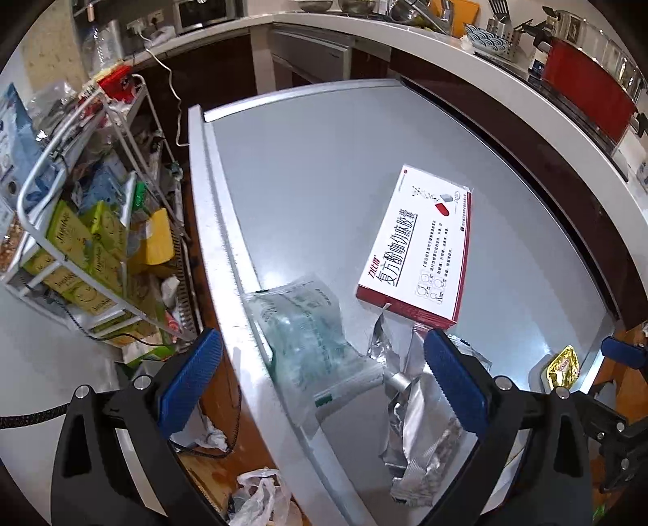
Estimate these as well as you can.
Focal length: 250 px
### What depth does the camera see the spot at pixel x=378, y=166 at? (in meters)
approx. 0.237m

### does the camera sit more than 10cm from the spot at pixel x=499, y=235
yes

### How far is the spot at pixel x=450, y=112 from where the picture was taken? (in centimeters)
approx. 30.8cm

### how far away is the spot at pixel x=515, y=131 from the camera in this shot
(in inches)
approx. 8.3in

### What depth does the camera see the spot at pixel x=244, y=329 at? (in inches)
approx. 5.5in

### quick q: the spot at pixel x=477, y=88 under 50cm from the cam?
yes

